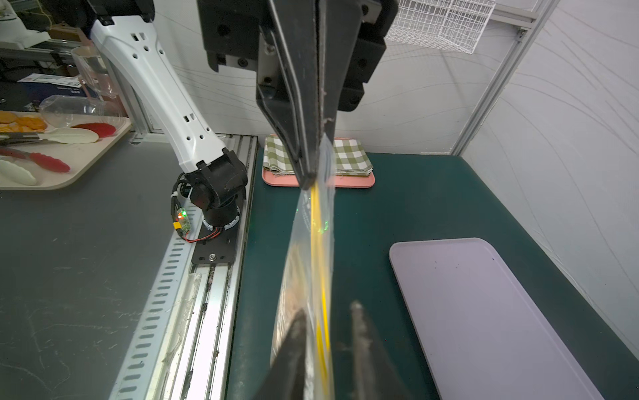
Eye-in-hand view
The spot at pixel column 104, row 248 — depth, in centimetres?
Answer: 39 cm
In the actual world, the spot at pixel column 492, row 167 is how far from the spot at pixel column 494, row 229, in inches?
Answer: 9 in
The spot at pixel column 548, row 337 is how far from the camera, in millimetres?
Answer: 423 mm
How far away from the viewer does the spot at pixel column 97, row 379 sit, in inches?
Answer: 11 in
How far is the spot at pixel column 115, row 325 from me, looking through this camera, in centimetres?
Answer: 32 cm
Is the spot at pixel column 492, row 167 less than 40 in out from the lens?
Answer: yes
